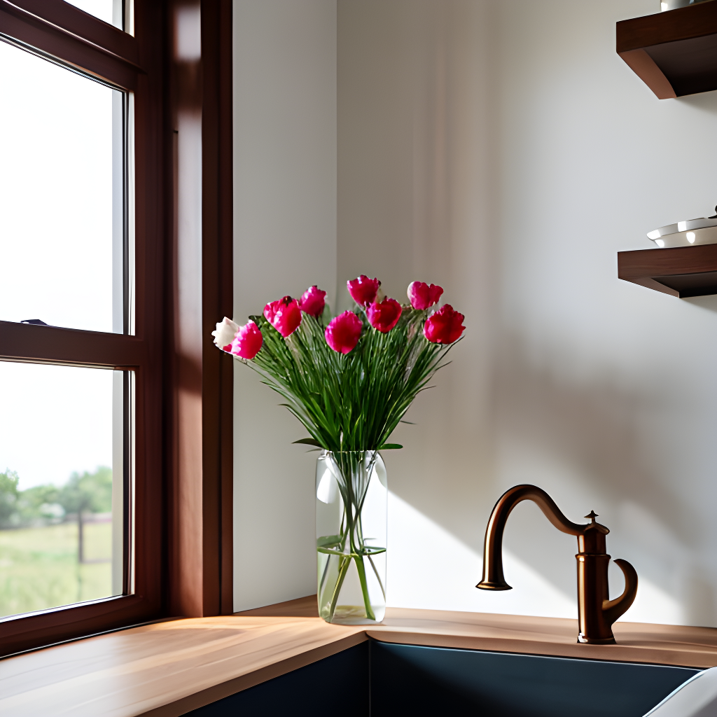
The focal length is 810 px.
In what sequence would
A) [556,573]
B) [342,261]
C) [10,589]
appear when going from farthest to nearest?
1. [342,261]
2. [556,573]
3. [10,589]

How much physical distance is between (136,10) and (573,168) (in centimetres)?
79

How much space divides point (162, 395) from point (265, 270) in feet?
0.98

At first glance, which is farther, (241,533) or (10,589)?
(241,533)

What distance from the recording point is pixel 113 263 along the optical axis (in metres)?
1.31

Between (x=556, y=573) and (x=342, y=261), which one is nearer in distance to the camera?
(x=556, y=573)

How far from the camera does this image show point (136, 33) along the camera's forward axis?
135 cm

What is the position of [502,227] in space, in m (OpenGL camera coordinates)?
(0.26, 0.23, -1.45)

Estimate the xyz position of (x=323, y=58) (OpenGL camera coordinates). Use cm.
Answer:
(-7, 60, -160)

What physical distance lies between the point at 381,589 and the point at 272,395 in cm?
40

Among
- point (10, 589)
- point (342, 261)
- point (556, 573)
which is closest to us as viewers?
point (10, 589)

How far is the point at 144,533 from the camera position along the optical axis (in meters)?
1.32

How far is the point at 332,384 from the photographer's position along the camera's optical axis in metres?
1.25

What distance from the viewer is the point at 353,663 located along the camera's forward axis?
122 cm

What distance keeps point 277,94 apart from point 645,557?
1046mm

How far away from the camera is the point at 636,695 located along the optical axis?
1.12m

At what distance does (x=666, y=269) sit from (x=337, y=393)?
507 millimetres

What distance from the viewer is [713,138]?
1312 mm

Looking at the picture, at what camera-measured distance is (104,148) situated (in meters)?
1.30

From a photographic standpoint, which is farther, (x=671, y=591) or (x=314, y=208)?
(x=314, y=208)

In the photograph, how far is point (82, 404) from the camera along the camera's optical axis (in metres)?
1.23

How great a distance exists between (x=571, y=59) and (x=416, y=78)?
292 mm

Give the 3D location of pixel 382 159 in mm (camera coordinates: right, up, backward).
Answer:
(47, 387, -1576)
